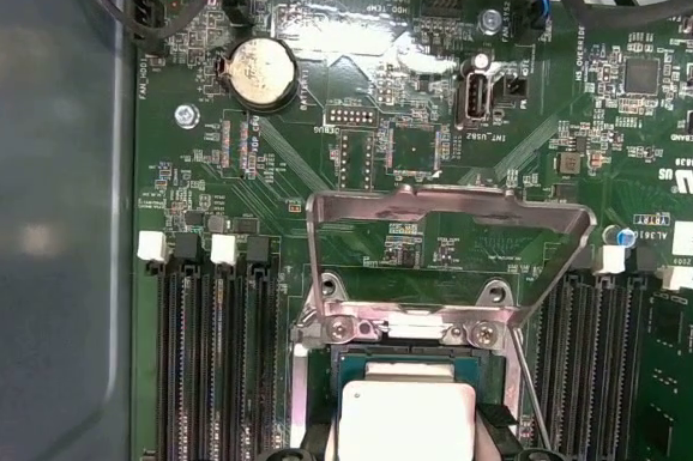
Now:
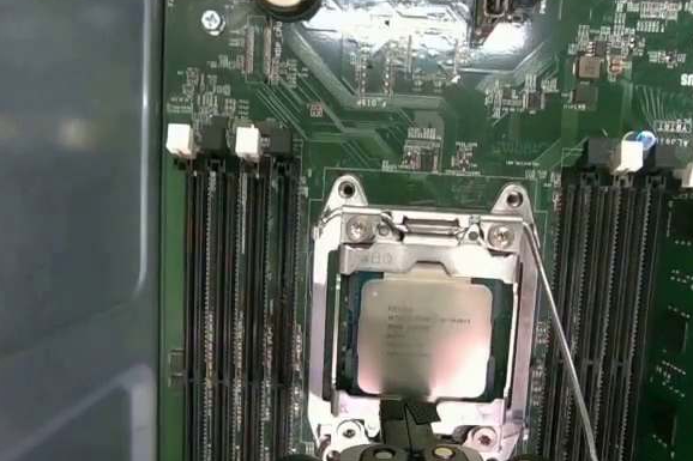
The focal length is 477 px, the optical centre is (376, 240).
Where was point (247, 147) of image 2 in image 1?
[223, 256]
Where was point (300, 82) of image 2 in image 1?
[278, 177]
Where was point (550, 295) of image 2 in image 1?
[533, 388]
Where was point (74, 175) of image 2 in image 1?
[37, 302]
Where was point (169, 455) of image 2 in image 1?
out of view
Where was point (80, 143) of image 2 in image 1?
[44, 266]
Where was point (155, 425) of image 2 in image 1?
out of view
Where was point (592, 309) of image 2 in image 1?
[576, 403]
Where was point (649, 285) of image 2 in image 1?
[631, 379]
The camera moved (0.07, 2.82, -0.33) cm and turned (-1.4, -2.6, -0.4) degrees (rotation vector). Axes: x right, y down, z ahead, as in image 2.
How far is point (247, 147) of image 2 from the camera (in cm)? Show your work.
Match in image 1: (223, 256)
Lens distortion: small
Without the rotation = (223, 256) rotated by (1.4, 2.6, 0.4) degrees = (247, 243)
Shift in y = 243 − 147 = 96 px
Pixels from centre = 243 − 240 = 3 px
Depth = (focal length × move down − pixels from centre × move ahead) / shift = (477 × 2.82 − 3 × (-0.33)) / 96 = (1345.14 − (-0.99)) / 96 = 1346.13 / 96 = 14.0 cm
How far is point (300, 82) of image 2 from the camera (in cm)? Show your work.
Match in image 1: (278, 177)
Lens distortion: small
Without the rotation = (278, 177) rotated by (1.4, 2.6, 0.4) degrees = (301, 165)
Shift in y = 165 − 82 = 83 px
Pixels from centre = 165 − 240 = -75 px
Depth = (focal length × move down − pixels from centre × move ahead) / shift = (477 × 2.82 − (-75) × (-0.33)) / 83 = (1345.14 − 24.75) / 83 = 1320.39 / 83 = 15.9 cm
